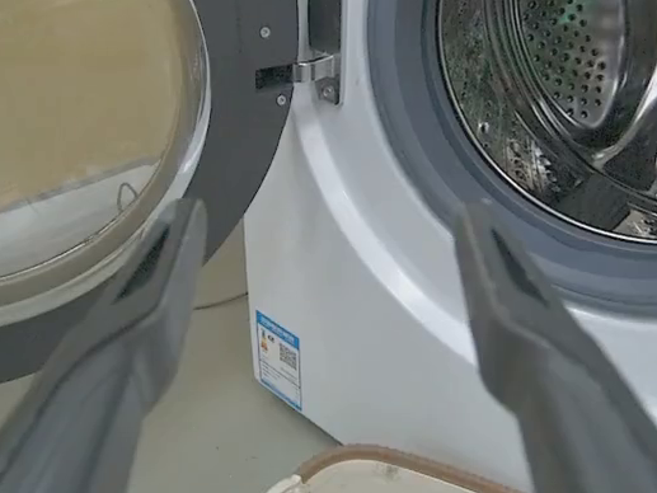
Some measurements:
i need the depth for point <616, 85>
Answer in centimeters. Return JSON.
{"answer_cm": 71.0}
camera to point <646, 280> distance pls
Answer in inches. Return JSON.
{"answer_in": 15.7}
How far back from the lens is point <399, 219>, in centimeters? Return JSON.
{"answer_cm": 51.6}
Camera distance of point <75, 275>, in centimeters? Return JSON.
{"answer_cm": 42.0}
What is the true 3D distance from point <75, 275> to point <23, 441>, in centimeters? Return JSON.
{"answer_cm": 38.1}
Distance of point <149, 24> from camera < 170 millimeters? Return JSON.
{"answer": false}
